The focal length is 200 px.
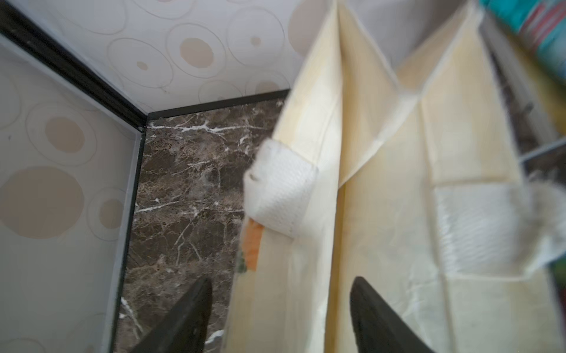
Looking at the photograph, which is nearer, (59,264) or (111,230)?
(59,264)

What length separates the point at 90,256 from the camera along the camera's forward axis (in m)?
0.359

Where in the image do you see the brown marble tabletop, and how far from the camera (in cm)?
[183, 183], 39.5 cm

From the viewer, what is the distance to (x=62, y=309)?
1.019 ft

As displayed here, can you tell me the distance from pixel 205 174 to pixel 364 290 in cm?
36.8

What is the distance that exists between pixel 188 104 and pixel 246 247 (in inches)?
19.14

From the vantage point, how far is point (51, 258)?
0.304 m

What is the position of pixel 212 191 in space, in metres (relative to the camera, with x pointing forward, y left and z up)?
(0.381, 0.130, -0.026)

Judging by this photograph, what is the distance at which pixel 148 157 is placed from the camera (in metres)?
0.423

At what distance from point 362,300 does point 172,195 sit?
1.308 feet

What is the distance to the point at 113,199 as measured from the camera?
16.39 inches

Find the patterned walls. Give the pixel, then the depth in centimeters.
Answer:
[61,153], 33.3 centimeters

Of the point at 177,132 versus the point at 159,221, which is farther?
the point at 177,132

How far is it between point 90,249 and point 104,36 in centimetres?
34.8

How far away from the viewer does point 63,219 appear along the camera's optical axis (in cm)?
32.6

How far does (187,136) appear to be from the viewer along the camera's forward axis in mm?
427

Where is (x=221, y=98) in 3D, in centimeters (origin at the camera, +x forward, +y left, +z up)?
(46.6, 13.8, 17.3)

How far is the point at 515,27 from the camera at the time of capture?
0.194 metres

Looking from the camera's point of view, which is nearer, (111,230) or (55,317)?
(55,317)

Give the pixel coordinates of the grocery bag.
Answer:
(382, 229)
